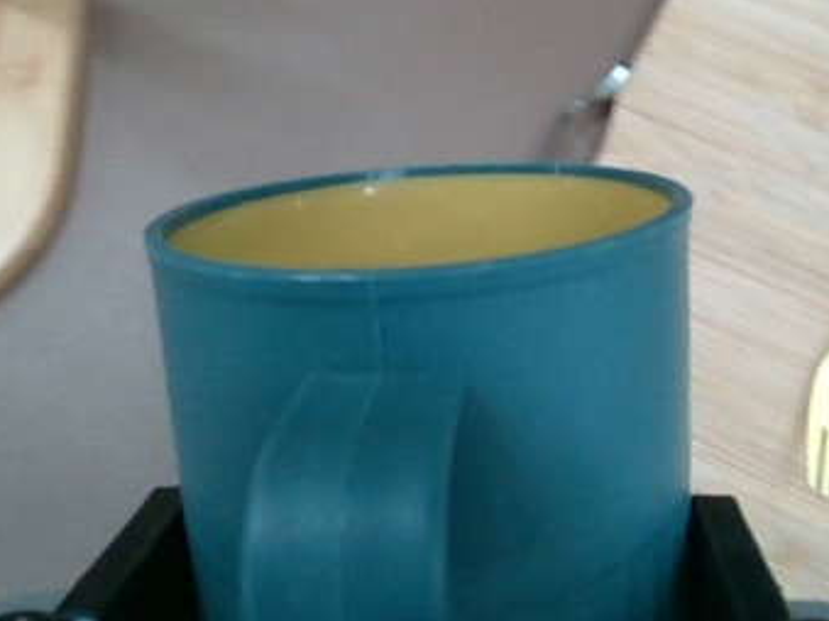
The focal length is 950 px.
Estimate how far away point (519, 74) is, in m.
0.403
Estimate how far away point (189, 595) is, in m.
0.146
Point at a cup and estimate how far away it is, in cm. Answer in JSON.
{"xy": [429, 363], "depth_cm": 9.9}
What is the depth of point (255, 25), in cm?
42.3
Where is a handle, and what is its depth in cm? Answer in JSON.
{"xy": [346, 509], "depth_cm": 8.8}
